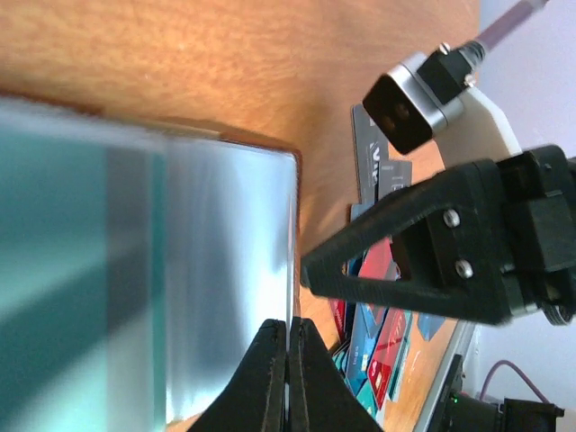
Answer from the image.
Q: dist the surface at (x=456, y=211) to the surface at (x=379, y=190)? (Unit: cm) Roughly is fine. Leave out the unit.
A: 12
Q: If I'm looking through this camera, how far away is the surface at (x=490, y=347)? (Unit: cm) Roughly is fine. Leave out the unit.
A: 76
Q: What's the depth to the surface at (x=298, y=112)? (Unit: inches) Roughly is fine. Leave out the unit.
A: 7
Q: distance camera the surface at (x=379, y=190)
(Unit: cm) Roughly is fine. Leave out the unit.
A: 26
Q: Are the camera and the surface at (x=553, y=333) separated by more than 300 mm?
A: yes
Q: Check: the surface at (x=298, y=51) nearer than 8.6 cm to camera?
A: no
